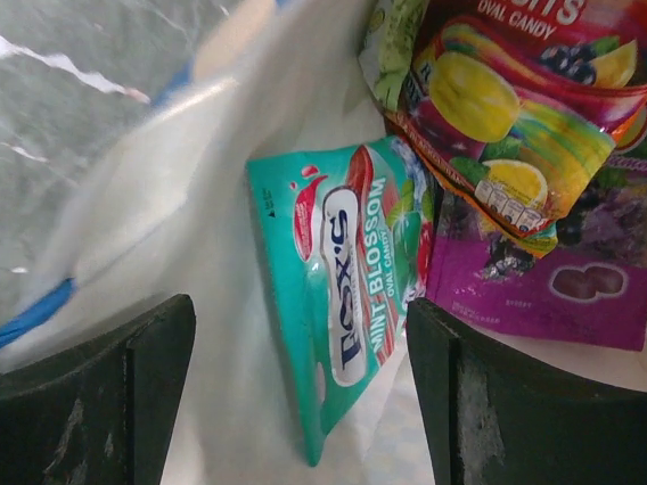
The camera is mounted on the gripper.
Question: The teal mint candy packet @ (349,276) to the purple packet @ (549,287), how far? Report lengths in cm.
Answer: 13.8 cm

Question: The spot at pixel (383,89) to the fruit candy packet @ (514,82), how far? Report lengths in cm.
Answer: 6.3 cm

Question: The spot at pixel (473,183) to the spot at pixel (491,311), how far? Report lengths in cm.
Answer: 9.7 cm

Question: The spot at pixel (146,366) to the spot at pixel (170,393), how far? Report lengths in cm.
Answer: 2.1 cm

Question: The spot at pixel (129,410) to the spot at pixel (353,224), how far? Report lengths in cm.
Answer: 12.7 cm

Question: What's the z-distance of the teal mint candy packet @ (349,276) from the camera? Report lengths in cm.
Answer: 20.4 cm

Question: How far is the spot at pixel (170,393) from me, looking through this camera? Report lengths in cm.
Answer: 12.4 cm

